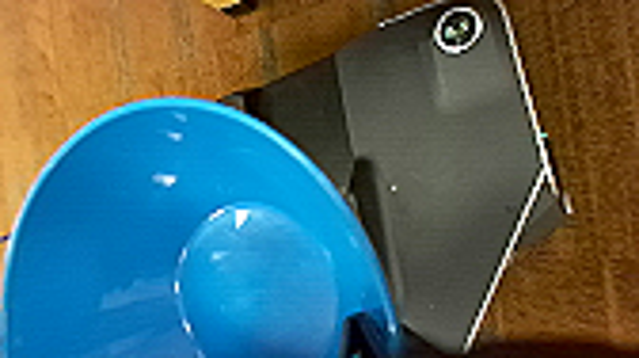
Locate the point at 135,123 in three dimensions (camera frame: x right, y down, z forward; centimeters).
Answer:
(-7.4, -2.2, 13.9)

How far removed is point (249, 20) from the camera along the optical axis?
925mm

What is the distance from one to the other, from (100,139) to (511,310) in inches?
29.54

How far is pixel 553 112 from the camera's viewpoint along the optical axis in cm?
60.8

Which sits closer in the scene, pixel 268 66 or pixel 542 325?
pixel 542 325

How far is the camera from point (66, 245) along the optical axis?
15.7 cm

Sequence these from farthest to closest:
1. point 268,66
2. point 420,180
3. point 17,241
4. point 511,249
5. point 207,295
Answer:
point 268,66
point 420,180
point 511,249
point 207,295
point 17,241

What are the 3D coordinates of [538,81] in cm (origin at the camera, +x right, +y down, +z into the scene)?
(39.4, -17.5, 61.6)

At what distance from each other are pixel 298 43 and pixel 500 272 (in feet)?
2.274

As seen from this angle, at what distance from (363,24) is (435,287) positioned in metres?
0.600

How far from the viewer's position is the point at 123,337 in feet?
0.550

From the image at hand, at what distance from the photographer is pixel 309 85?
1.929 ft

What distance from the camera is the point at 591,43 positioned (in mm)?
577

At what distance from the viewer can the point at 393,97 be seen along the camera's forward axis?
472 mm

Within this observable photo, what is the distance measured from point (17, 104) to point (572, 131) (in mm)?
2104

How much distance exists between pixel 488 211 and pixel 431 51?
21.7 centimetres

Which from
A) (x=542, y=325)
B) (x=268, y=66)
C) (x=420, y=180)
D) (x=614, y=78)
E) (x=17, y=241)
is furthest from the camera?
(x=268, y=66)

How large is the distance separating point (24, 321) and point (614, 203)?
0.761 metres

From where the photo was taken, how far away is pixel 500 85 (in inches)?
16.18

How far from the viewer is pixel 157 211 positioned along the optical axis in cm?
17.5

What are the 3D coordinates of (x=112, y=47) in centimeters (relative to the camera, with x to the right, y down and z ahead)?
(-73.4, -46.8, 122.0)

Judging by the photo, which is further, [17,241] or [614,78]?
[614,78]

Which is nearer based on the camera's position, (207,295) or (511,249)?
(207,295)
